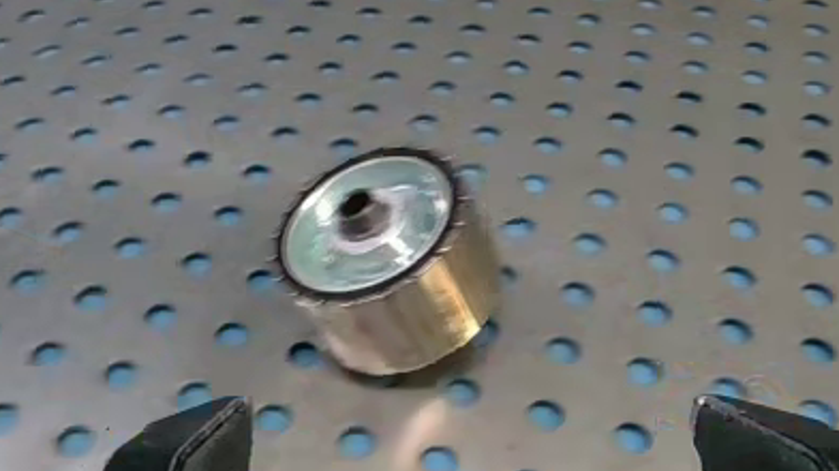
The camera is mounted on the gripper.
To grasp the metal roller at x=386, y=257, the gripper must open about 0.03 m.
